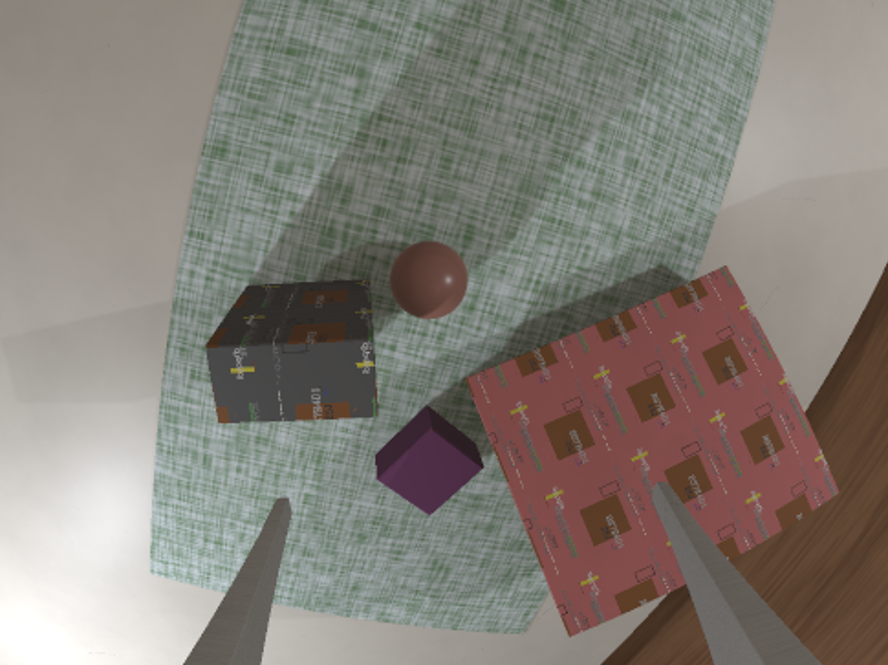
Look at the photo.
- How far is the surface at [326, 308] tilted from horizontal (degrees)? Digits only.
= 90
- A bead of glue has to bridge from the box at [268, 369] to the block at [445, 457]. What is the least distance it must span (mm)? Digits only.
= 55
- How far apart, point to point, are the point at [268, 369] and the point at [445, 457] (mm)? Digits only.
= 143
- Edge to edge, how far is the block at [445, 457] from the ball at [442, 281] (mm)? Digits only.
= 65
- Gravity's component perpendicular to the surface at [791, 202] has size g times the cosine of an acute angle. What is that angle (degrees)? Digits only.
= 0
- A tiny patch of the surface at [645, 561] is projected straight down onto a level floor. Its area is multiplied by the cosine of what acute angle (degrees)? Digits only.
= 42
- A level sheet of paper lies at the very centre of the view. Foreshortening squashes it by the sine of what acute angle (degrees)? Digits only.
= 68
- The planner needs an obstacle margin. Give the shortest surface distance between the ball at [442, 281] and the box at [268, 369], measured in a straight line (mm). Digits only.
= 11
